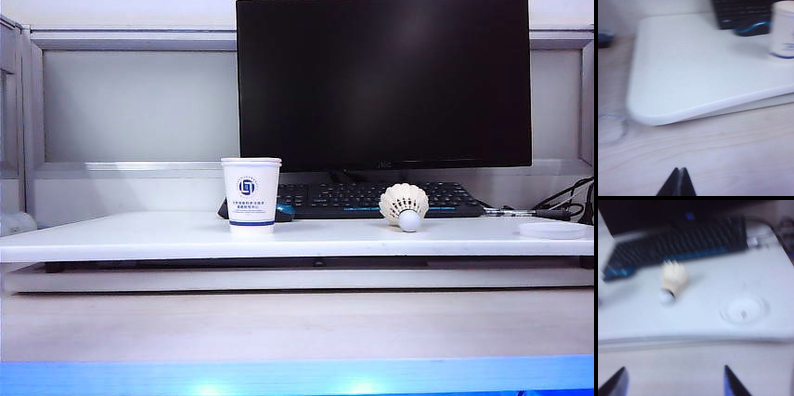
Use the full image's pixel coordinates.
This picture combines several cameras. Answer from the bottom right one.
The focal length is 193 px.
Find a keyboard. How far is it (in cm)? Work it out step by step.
Location: (680, 245)
Endpoints: (608, 262), (745, 230)
Size in the image = √((745 - 608)² + (262 - 230)²) = 141 px
Real size ≈ 42.5 cm
Depth = focal length · real size / size in the image = 193 · 42.5 / 141 = 58.2 cm
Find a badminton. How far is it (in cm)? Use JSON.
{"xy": [672, 282], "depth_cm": 39.7}
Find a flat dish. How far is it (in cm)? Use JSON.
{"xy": [743, 310], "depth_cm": 31.9}
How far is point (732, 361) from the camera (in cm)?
31.6
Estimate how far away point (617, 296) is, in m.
0.471
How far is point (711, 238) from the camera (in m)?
0.539
